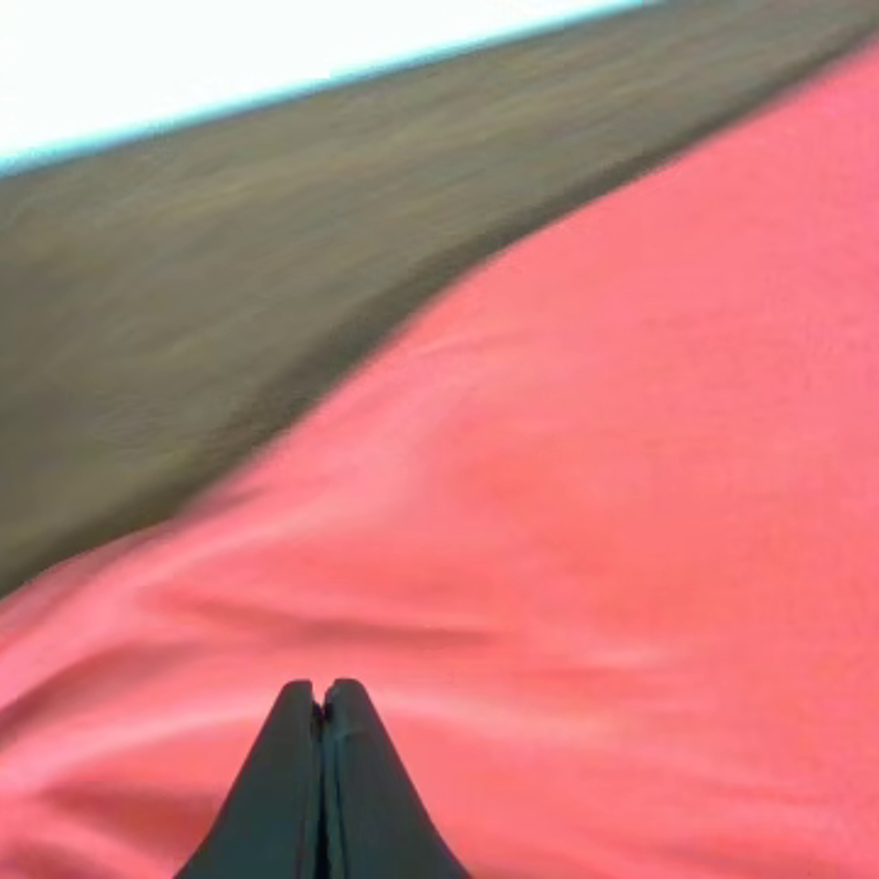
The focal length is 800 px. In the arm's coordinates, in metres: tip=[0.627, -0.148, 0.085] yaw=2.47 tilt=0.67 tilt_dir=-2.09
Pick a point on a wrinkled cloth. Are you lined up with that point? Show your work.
Wrinkled cloth: pixel (680, 526)
Going straight down, the gripper lands at: (373, 667)
Gap right in the image ≈ 0.070 m
Gap up in the image ≈ 0.033 m
Image right, in the arm's axes = (cos(yaw), sin(yaw)) = (cos(2.47), sin(2.47)) = (-0.783, 0.622)
Image up, in the arm's axes = (-sin(yaw), cos(yaw)) = (-0.622, -0.783)
Move = gap right × image right + gap up × image up = 0.070 × (-0.783, 0.622) + 0.033 × (-0.622, -0.783) = (-0.075, 0.018) m
Goal = tip + move = (0.627, -0.148) + (-0.075, 0.018) = (0.552, -0.130) m
Distance to move = √((-0.075)² + 0.018²) = 0.077 m
Lined up (within 0.02 m)? 0.077 ≥ 0.02, so no
